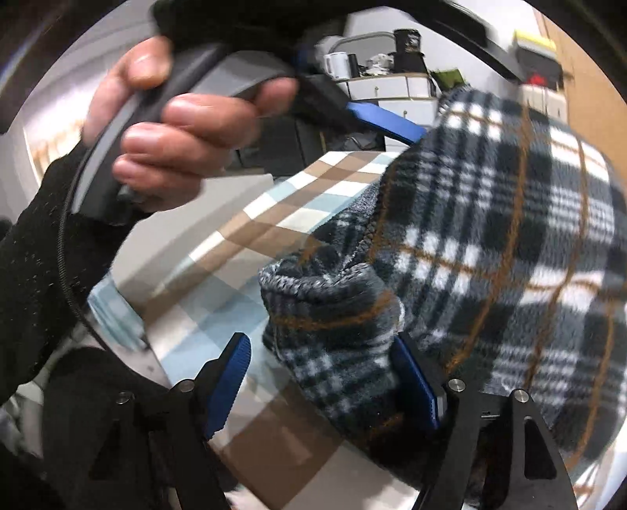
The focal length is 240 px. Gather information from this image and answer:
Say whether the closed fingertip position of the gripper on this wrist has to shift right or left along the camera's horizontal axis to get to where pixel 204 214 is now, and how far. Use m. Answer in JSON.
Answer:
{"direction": "left", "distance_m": 0.224}

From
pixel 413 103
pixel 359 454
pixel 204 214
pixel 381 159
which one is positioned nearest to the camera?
pixel 359 454

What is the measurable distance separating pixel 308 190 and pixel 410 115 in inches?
47.46

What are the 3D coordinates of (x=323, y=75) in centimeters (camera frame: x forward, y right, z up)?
(13.0, 0.1, 13.9)

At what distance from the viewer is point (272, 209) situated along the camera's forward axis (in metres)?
0.431

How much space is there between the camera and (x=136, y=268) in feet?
1.046

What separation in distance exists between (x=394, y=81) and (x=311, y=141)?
2.837 ft

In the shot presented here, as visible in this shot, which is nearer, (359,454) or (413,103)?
(359,454)

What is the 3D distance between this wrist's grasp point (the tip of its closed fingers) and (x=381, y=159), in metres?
0.553

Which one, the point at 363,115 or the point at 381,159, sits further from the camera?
the point at 381,159

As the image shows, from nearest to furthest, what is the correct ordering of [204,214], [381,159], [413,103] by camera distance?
[204,214]
[381,159]
[413,103]

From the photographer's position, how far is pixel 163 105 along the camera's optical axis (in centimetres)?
8.4

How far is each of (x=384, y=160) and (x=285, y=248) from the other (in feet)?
1.265

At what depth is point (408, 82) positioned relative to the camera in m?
1.051

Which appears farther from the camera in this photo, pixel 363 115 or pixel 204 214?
pixel 204 214

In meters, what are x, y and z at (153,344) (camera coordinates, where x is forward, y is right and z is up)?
(0.240, -0.213, -0.093)

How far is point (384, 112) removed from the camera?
0.151 m

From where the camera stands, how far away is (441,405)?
0.225ft

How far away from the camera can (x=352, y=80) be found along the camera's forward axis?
1.192 meters

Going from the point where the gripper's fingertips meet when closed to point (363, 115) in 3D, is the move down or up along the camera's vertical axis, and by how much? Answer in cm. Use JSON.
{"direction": "up", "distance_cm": 15.0}

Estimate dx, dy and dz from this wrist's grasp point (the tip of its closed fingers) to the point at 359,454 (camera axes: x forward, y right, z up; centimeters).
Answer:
(0.1, 2.5, -9.0)

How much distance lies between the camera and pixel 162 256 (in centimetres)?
33.1

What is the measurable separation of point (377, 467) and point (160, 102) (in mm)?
257

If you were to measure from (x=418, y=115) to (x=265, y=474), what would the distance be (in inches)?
64.03

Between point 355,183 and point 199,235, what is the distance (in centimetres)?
31.3

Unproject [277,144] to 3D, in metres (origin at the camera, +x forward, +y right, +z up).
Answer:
(1.877, -0.388, 1.102)

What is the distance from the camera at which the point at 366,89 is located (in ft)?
3.906
